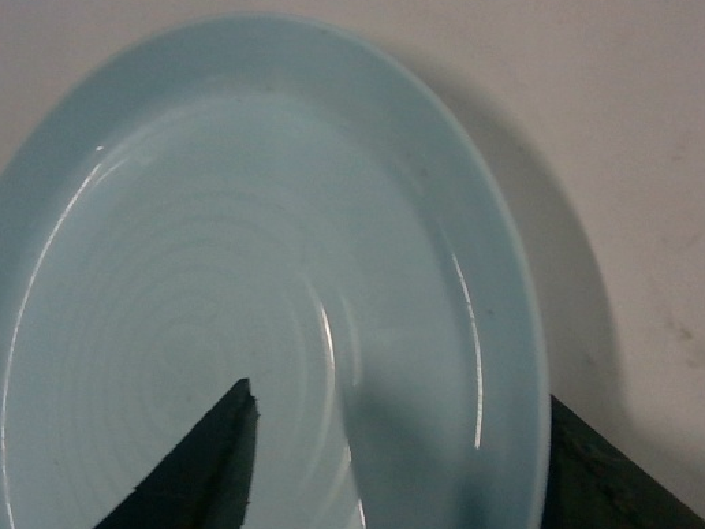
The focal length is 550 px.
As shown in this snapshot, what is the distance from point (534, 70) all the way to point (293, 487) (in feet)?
0.334

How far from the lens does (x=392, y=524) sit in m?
0.106

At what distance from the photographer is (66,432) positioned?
156 millimetres

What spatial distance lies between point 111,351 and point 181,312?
0.028 m

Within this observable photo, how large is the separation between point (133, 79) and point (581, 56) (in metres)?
0.120

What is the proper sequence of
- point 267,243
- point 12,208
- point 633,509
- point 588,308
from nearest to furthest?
point 633,509 → point 588,308 → point 267,243 → point 12,208

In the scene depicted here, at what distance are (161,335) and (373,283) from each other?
63 mm

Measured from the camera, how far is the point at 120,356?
0.494ft

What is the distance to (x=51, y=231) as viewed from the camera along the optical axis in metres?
0.175

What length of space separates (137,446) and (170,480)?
7.9cm

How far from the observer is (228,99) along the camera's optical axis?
0.485 feet

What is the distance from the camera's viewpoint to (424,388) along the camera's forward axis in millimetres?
108

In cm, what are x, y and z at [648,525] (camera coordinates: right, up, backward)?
(3.6, -3.2, -6.6)

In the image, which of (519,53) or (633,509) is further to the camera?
(519,53)

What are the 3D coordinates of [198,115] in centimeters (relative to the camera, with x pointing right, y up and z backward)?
(-4.3, 4.1, -15.2)

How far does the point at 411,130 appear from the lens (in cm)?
11.9

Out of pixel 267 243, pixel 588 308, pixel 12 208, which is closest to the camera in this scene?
pixel 588 308

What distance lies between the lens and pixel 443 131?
116 mm

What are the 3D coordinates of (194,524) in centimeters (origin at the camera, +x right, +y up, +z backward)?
(-2.0, -3.3, -6.8)

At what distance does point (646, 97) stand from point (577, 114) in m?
0.012

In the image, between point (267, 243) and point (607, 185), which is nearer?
point (607, 185)

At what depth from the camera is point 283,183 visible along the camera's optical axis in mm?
135

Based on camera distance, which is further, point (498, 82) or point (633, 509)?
point (498, 82)
